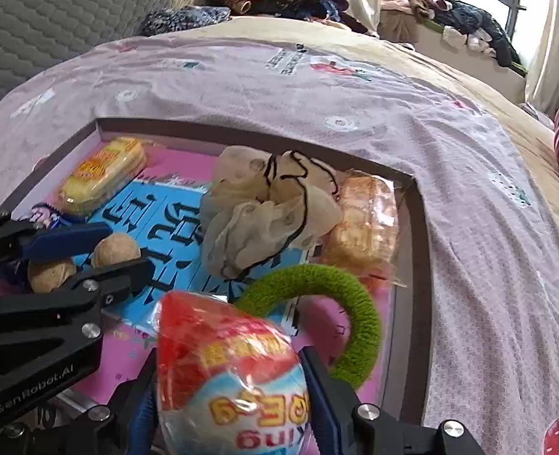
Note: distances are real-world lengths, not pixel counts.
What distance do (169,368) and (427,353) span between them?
4.64 inches

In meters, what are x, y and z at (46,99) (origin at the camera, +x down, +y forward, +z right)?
(-0.237, 0.360, -0.370)

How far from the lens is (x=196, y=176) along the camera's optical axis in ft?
0.77

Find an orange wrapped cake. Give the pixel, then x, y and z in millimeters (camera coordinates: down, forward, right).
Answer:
(367, 222), at (-4, 176, 52)

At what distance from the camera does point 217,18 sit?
0.99 meters

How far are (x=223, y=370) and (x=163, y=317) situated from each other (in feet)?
0.10

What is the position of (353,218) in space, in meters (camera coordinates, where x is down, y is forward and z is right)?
(-0.006, 0.179, 0.045)

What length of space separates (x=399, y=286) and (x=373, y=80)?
44.4 cm

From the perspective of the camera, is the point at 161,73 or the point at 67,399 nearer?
the point at 67,399

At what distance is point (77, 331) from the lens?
80 mm

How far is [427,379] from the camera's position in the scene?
0.374 ft

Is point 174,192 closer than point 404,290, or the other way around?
point 404,290

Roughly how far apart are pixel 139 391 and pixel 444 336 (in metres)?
0.17

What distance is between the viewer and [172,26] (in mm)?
837

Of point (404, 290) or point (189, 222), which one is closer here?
point (404, 290)

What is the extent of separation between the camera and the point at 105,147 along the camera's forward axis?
0.711 feet

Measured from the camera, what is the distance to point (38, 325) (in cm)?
7.9

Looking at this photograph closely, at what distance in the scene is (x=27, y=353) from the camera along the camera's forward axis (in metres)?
0.06
